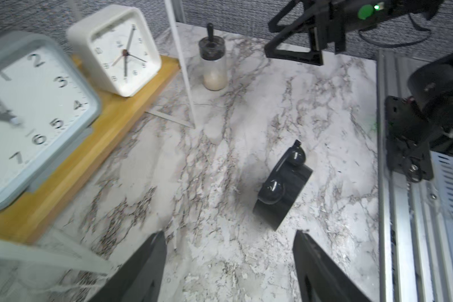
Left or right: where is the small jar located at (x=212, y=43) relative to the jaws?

left

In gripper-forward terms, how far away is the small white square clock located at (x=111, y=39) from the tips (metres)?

around 0.185 metres

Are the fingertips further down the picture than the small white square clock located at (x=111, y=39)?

yes

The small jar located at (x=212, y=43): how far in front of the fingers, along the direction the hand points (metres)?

around 0.412 metres

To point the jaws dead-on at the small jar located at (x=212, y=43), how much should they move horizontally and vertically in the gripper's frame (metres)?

0.029 metres left, then 0.061 metres up

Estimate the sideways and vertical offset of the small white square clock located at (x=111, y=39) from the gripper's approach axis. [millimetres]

134 millimetres left, then 78 millimetres up

